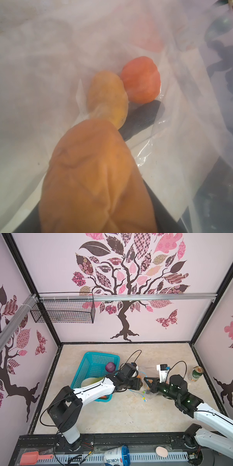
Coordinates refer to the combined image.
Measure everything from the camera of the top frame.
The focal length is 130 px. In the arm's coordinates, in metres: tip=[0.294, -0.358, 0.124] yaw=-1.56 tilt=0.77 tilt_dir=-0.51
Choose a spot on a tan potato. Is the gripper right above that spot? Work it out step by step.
Tan potato: at (107, 95)
Spot straight below the gripper: (96, 186)
Error right in the picture ≈ 0.048 m
Error up in the picture ≈ 0.087 m
Picture right, in the arm's axes = (cos(yaw), sin(yaw)) = (cos(-1.56), sin(-1.56)) = (0.011, -1.000)
Picture up, in the arm's axes = (-sin(yaw), cos(yaw)) = (1.000, 0.011)
Move = error right × picture right + error up × picture up = 0.048 × (0.011, -1.000) + 0.087 × (1.000, 0.011) = (0.088, -0.047) m
Goal = tip + move = (0.294, -0.358) + (0.088, -0.047) = (0.382, -0.405) m
Distance to move = √(0.088² + (-0.047)²) = 0.100 m
Lined up (within 0.02 m)? 0.100 ≥ 0.02, so no
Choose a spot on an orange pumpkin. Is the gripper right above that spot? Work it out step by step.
Orange pumpkin: at (141, 79)
Spot straight below the gripper: (96, 186)
Error right in the picture ≈ 0.108 m
Error up in the picture ≈ 0.117 m
Picture right, in the arm's axes = (cos(yaw), sin(yaw)) = (cos(-1.56), sin(-1.56)) = (0.011, -1.000)
Picture up, in the arm's axes = (-sin(yaw), cos(yaw)) = (1.000, 0.011)
Move = error right × picture right + error up × picture up = 0.108 × (0.011, -1.000) + 0.117 × (1.000, 0.011) = (0.118, -0.107) m
Goal = tip + move = (0.294, -0.358) + (0.118, -0.107) = (0.412, -0.465) m
Distance to move = √(0.118² + (-0.107)²) = 0.159 m
Lined up (within 0.02 m)? 0.159 ≥ 0.02, so no
